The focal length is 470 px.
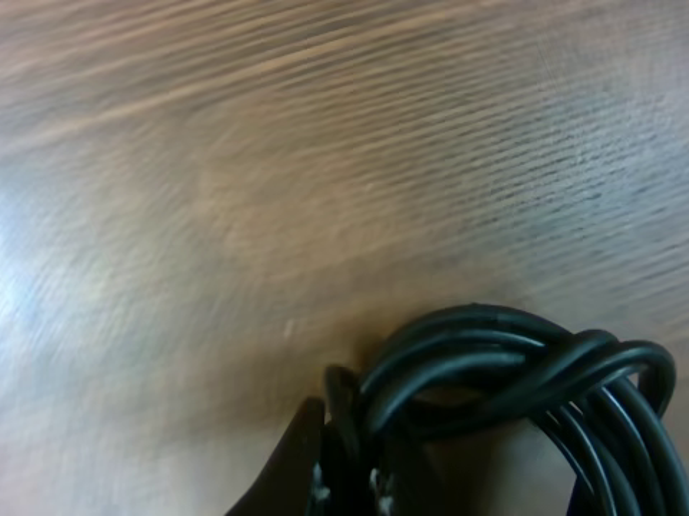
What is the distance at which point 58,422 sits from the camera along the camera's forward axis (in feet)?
0.335

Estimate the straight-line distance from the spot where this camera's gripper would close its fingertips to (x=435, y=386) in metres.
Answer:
0.021

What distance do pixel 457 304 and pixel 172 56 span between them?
8.7 cm

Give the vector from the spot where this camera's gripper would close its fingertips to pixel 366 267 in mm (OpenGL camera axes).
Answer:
(4, 32, -16)

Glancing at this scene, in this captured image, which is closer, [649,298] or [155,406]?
[155,406]

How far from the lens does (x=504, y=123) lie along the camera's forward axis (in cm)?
11.5

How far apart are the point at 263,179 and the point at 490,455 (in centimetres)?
9.0

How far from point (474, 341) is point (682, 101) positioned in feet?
0.296

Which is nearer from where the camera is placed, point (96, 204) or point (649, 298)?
point (96, 204)

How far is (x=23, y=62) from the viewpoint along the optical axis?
97mm

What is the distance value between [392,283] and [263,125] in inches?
1.87

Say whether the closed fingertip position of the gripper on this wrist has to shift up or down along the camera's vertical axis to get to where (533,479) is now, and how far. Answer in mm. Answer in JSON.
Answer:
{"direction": "down", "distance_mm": 25}

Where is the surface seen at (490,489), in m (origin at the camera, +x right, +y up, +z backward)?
(0.038, -0.061, -0.121)

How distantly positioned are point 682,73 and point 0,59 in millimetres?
165

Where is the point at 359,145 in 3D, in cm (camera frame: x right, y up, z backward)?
(0.4, 2.6, -10.9)

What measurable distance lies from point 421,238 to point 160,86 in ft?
0.224

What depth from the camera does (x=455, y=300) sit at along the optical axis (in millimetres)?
116

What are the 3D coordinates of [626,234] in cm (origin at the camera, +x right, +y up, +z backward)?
(7.6, 0.6, -12.3)

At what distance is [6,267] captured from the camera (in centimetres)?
9.8

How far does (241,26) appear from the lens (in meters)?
0.103

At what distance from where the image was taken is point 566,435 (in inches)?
4.16

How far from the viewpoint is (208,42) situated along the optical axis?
0.336 ft

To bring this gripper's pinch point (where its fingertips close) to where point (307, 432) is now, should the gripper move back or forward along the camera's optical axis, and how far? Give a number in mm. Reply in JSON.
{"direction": "back", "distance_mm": 19}

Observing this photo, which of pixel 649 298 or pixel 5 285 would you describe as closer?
pixel 5 285

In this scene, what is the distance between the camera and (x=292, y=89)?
10.6 cm
